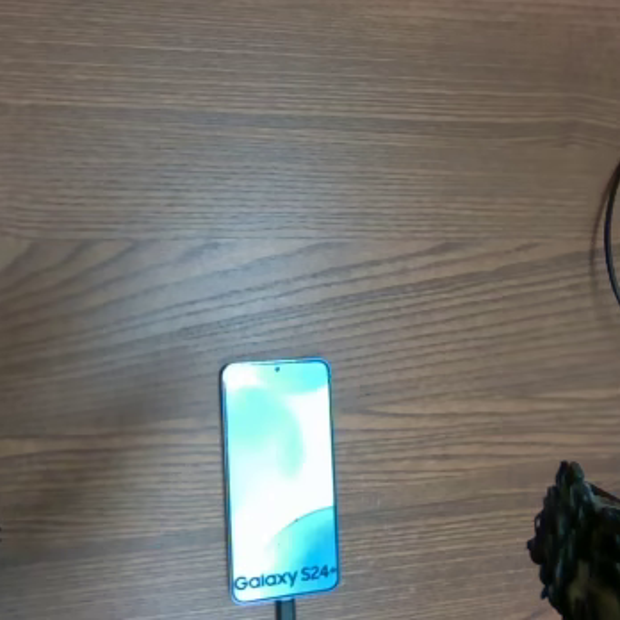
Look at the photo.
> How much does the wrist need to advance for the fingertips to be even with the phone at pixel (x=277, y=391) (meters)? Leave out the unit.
0.255
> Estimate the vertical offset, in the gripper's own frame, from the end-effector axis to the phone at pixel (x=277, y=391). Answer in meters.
down: 0.155
